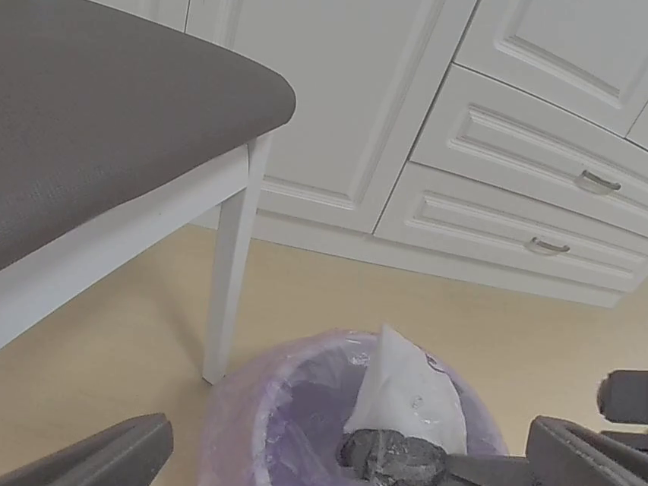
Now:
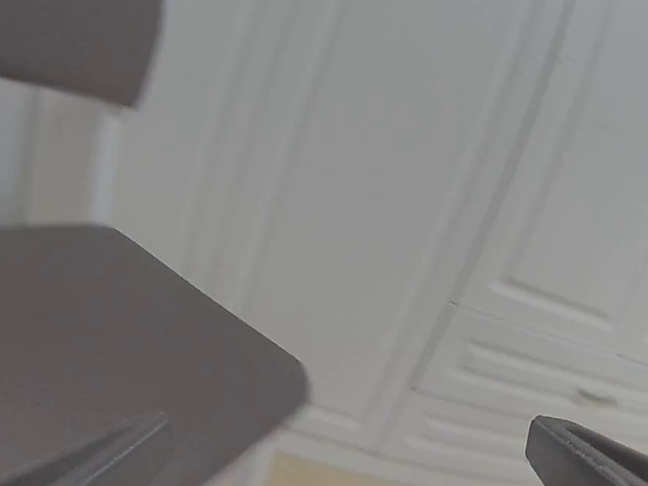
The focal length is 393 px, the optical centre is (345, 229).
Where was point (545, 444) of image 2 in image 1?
on the gripper
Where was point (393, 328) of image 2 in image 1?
[388, 91]
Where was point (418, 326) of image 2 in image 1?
[415, 88]
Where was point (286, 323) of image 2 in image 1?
hidden
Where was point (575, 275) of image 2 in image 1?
[585, 40]
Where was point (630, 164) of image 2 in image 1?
out of view
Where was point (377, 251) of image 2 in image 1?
[366, 1]
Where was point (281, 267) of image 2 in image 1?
[260, 27]
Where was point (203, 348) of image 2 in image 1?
[167, 57]
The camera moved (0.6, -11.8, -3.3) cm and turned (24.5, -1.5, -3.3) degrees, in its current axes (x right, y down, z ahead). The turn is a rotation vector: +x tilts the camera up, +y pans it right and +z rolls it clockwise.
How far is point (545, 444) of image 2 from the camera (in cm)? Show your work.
Match in image 1: it moves with the camera, so can't triangulate
Depth: about 8.0 cm
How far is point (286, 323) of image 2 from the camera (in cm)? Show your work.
Match in image 1: hidden, so can't triangulate
Depth: about 67.0 cm
